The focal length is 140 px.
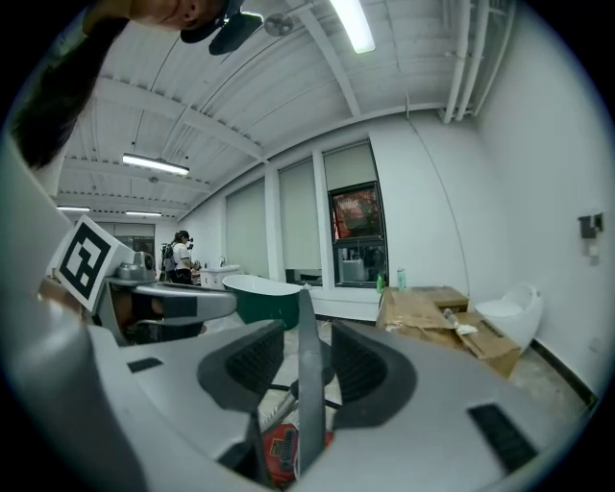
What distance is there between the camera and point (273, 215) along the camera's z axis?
2.314 meters

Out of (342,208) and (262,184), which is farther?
(262,184)

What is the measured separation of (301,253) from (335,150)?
169.0cm

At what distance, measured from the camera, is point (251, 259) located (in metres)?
2.741

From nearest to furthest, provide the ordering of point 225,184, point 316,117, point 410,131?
point 410,131, point 316,117, point 225,184

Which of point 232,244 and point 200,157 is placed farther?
point 232,244

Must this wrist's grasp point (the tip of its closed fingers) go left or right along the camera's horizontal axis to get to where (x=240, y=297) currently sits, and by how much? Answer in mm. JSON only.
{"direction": "left", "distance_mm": 865}

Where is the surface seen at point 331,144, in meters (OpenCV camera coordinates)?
(0.323, -1.522, 1.871)

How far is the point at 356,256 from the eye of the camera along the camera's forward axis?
1.949 m

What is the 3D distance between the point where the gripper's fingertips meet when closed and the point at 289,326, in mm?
1887

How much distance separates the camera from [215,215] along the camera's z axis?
3195 mm

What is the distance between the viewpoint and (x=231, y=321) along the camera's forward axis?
76.11 inches

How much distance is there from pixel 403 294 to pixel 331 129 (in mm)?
2170

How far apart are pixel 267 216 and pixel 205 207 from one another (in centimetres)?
257.2

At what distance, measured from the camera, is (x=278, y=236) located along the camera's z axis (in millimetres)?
2342

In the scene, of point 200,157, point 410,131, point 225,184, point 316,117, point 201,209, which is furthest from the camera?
point 201,209

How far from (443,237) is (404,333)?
134.8cm

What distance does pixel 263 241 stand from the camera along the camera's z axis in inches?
101.04

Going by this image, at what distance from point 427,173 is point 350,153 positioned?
1093 millimetres

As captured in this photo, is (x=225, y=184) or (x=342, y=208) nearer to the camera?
(x=342, y=208)

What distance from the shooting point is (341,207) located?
2024mm

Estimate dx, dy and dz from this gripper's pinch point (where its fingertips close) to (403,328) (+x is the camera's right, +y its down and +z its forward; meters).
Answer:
(0.414, 0.299, 0.408)

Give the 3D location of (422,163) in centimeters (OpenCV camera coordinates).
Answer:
(133.1, -98.1, 130.5)

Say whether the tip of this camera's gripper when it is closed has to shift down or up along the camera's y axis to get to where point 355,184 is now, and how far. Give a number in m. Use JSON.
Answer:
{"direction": "up", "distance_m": 0.932}

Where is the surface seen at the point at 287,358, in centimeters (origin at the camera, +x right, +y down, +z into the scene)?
(-19.8, 103.3, 113.2)

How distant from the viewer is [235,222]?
2999mm

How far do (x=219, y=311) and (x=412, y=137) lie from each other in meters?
2.334
